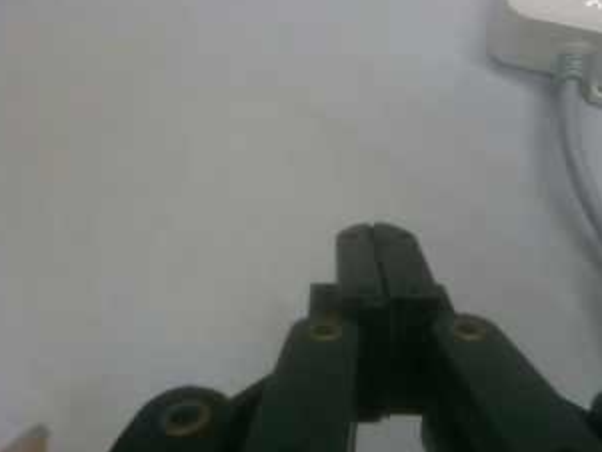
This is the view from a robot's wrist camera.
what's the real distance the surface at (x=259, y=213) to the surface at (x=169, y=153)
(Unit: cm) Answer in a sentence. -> The vector from the surface at (x=259, y=213) to the surface at (x=169, y=153) has a length of 5.0 centimeters.
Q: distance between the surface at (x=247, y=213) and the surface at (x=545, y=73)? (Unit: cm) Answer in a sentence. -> The estimated distance from the surface at (x=545, y=73) to the surface at (x=247, y=213) is 14.5 centimeters.
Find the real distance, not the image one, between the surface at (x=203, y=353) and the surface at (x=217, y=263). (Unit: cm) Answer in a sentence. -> The distance of the surface at (x=203, y=353) from the surface at (x=217, y=263) is about 3.4 centimeters.
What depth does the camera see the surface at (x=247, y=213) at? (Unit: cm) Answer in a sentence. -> The photo places the surface at (x=247, y=213) at a depth of 17.7 centimeters.
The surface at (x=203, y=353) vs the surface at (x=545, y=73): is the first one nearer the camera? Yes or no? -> yes
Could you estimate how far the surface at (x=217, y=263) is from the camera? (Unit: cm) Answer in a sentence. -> In camera coordinates, the surface at (x=217, y=263) has a depth of 17.0 centimeters.
